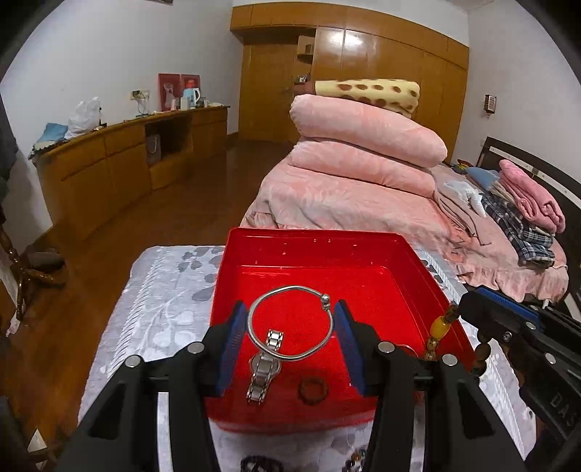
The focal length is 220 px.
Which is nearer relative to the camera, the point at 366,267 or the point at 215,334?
the point at 215,334

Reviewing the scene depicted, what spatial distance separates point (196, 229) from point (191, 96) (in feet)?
4.715

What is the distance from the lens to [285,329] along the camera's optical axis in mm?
244

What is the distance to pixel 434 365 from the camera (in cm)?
6.4

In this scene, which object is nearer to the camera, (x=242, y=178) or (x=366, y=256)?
(x=366, y=256)

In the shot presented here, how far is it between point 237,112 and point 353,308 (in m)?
3.972

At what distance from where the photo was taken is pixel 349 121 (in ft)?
2.285

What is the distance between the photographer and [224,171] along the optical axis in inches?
79.93

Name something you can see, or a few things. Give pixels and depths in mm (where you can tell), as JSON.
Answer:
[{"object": "grey leaf-patterned cloth", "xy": [163, 309], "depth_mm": 238}, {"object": "wooden sideboard", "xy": [109, 163], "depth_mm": 988}, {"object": "brown ring", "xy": [313, 389]}, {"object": "silver bangle", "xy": [291, 323]}, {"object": "red tray", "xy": [312, 236], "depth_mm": 297}, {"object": "silver watch", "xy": [267, 363], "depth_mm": 196}]

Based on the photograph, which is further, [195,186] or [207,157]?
[207,157]

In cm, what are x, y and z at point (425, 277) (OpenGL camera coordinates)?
(17.1, -3.8, -24.5)

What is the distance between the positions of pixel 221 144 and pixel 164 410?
2.735 meters

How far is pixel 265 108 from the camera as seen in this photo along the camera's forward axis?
3.169m

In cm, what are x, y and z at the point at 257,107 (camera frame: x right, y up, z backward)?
(-55.7, 235.0, -319.5)

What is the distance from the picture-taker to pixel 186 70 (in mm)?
1770

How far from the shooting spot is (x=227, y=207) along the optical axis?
1473 millimetres

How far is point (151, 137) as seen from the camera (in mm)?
1331

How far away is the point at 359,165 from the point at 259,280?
0.669 meters
